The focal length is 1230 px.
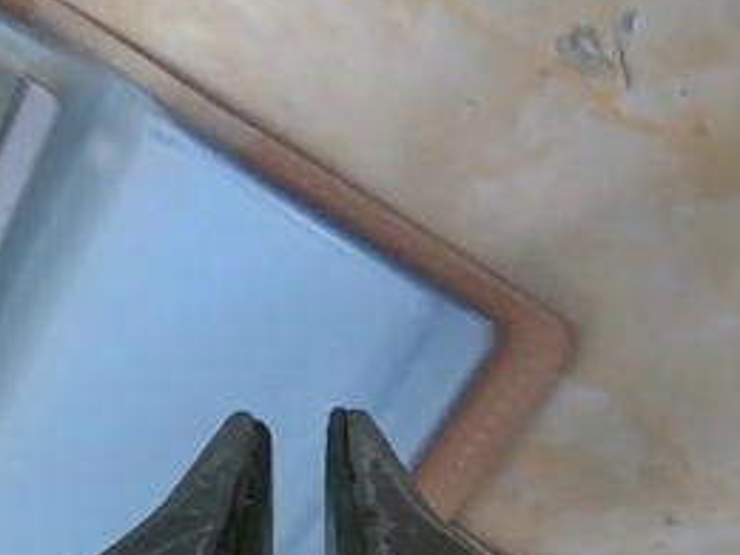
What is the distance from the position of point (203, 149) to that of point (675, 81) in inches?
2.84

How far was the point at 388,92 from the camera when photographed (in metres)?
0.188

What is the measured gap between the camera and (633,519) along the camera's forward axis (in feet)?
0.656

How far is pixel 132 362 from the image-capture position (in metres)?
0.205

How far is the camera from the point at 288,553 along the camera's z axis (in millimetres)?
210

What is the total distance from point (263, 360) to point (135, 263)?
1.03 inches

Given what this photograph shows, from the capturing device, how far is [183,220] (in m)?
0.196

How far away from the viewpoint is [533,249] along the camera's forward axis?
0.190 metres

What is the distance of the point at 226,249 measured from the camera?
0.196m

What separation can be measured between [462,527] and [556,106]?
0.237 feet

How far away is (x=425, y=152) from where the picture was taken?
0.622 ft

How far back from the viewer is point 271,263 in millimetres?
195

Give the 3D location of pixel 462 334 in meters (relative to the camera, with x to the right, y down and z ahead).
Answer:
(0.014, 0.009, 0.193)

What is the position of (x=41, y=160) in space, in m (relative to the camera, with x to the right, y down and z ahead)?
(-0.053, -0.019, 0.195)

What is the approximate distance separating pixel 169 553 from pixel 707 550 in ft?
0.412

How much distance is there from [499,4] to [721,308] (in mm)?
56

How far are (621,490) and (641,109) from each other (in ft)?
0.202

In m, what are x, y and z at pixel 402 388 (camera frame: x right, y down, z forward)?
(0.005, 0.018, 0.198)
